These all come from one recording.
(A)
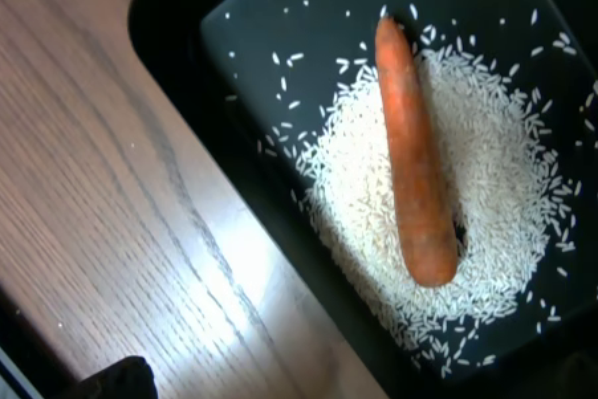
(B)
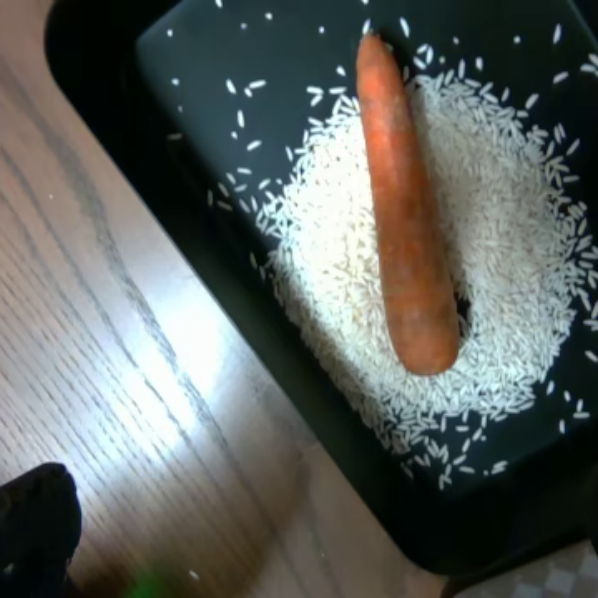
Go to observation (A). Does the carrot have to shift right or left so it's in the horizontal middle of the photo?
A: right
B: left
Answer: B: left
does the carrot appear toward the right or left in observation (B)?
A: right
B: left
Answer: A: right
